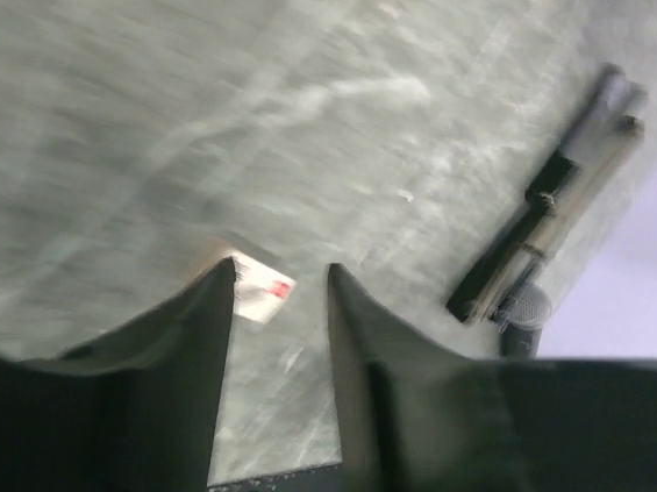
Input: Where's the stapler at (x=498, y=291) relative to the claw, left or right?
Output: right
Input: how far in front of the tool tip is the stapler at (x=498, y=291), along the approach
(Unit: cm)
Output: 14.3 centimetres
